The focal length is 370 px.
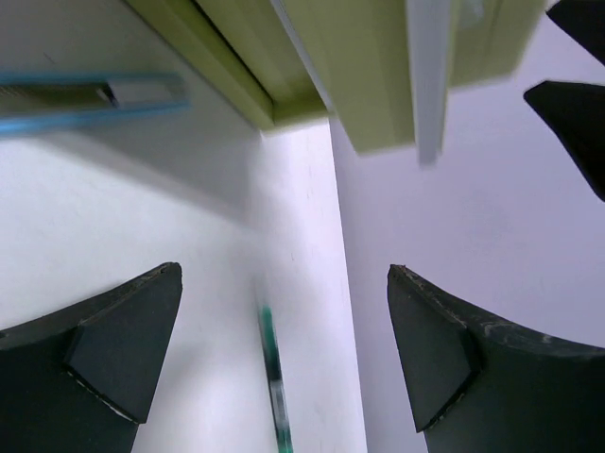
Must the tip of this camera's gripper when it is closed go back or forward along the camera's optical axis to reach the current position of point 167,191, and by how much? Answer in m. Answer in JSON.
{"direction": "forward", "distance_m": 0.039}

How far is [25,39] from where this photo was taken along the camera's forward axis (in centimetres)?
12.7

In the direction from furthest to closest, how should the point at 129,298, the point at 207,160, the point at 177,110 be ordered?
the point at 207,160 > the point at 177,110 > the point at 129,298

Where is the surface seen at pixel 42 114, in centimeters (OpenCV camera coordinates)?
(-8.5, -3.9, 12.3)

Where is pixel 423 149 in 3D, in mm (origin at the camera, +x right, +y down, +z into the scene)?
(81, -51, 234)

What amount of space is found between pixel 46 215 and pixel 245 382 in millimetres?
159

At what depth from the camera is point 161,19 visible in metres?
0.19

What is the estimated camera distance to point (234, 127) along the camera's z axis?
272 mm

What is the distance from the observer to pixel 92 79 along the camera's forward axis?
0.483ft

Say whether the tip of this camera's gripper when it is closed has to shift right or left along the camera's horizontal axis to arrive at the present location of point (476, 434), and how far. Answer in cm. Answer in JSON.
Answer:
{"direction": "right", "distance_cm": 4.3}

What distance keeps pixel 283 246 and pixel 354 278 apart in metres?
0.34

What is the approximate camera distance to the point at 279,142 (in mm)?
361

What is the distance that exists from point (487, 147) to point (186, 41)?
549mm

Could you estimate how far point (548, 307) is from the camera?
1.801 ft

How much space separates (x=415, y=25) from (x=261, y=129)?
0.20 meters

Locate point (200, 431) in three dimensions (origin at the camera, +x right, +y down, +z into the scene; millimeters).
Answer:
(-48, 102, 185)

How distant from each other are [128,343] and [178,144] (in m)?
0.13

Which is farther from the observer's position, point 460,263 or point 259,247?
point 460,263

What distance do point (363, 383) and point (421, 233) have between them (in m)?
0.27

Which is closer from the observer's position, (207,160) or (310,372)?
(207,160)

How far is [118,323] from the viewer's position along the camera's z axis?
0.10m

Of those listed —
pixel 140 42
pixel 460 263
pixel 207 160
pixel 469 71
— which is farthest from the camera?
pixel 460 263

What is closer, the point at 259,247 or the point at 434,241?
the point at 259,247

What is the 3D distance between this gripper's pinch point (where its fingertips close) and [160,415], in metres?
0.09

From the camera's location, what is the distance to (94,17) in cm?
15.7

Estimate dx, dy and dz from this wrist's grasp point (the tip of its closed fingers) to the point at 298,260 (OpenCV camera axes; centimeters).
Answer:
(0.8, 1.2, 21.5)

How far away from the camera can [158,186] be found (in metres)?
0.18
